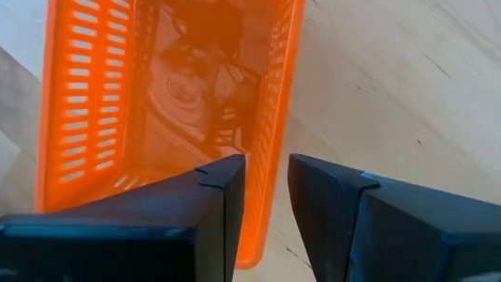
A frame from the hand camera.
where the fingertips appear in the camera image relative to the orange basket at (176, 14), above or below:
below
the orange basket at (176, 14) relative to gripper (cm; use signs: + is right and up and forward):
[-5, 5, 11]
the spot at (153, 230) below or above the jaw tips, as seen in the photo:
below
